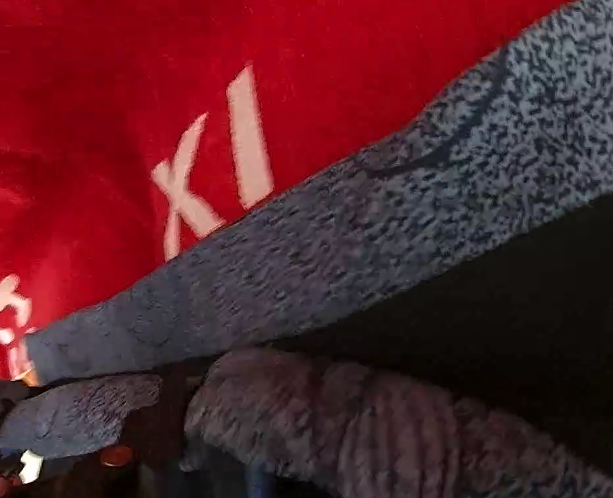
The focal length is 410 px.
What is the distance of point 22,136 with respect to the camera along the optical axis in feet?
0.547

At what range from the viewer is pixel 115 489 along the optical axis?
62mm

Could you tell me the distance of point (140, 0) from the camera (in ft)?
0.392

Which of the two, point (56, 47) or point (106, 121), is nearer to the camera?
point (56, 47)

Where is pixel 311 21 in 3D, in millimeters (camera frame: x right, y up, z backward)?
(5, 65, -104)

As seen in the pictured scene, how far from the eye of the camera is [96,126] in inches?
7.10

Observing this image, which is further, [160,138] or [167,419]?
[160,138]

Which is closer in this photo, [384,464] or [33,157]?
[384,464]

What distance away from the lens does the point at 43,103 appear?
0.151 meters

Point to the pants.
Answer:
(419, 196)

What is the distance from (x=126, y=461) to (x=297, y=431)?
37mm

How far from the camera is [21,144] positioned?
0.566ft

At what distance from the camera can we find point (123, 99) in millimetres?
168

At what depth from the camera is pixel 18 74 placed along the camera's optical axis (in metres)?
0.128

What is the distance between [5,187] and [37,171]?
0.102ft

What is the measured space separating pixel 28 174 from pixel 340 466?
0.766 feet

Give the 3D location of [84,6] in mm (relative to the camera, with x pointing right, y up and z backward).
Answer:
(-74, 91, -112)

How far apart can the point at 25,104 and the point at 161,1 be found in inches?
3.33
